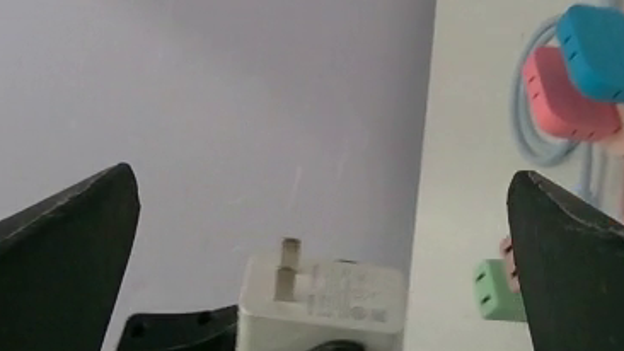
How far must you still advance to be level with the pink plug adapter at (563,111)?
1) 88 millimetres
2) 186 millimetres
2)
Q: lateral offset of the pink plug adapter at (563,111) from the end effector's fingertips.
1) left 140 millimetres
2) right 140 millimetres
2)
